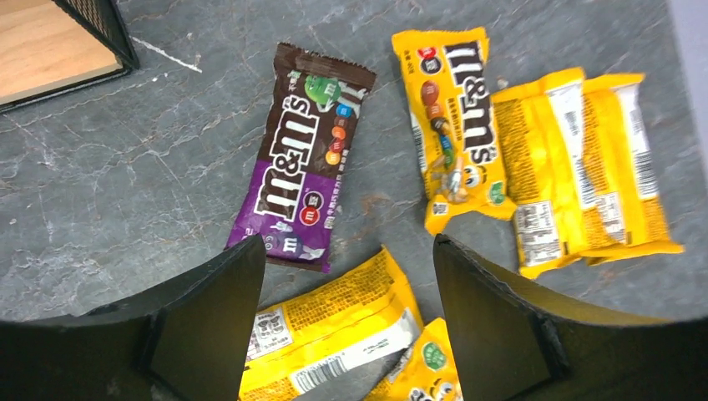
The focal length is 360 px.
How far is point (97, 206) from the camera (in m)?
0.212
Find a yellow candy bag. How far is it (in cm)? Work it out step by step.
Position in the image: (441, 56)
Opposite edges: (438, 31), (471, 211)
Span in pixels = sqrt((471 - 438)**2 + (211 - 31)**2) = 183 px
Physical span ~ 11.6 cm
Depth = focal length * physical span / span in pixels = 360 * 11.6 / 183 = 22.8 cm
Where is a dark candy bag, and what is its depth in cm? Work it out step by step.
Position in the image: (323, 83)
Opposite edges: (276, 262), (329, 57)
Span in pixels = sqrt((329 - 276)**2 + (262 - 57)**2) = 212 px
Physical span ~ 12.5 cm
Depth = focal length * physical span / span in pixels = 360 * 12.5 / 212 = 21.2 cm
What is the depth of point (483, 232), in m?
0.245
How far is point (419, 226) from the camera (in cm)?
23.9
